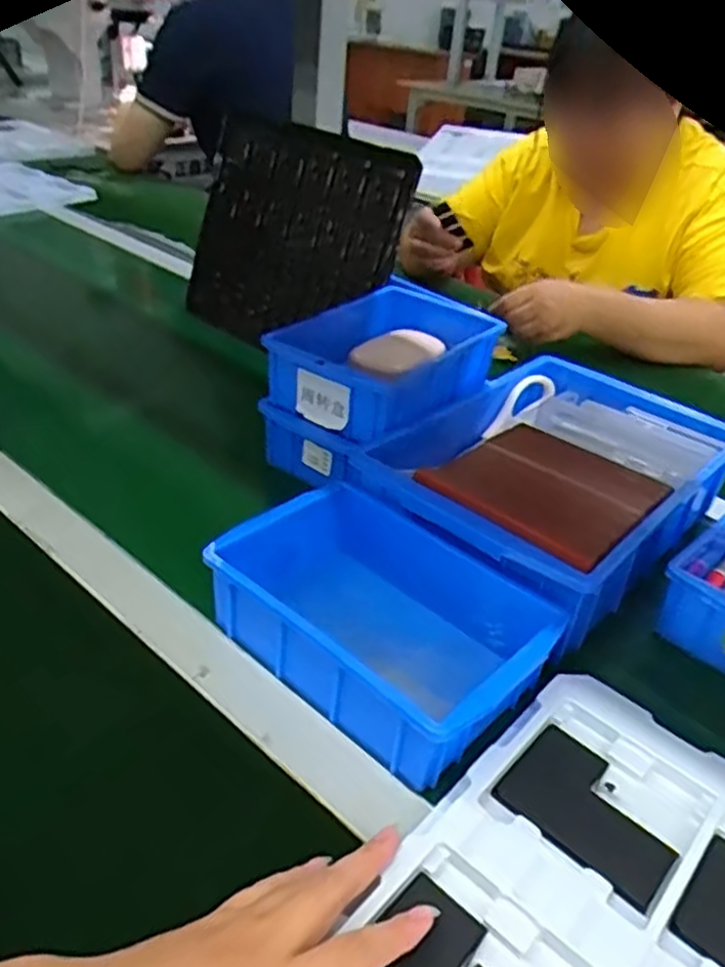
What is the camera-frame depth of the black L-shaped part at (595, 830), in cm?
40.7
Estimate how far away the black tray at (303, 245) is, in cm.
90.4
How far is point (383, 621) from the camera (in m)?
0.46
